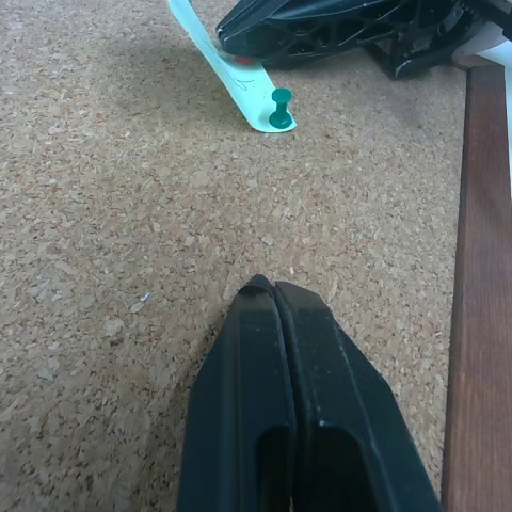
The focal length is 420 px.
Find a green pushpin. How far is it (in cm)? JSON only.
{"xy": [280, 105], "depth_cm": 13.7}
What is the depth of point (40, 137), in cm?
12.0
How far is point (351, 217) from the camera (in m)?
0.128
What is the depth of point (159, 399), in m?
0.086
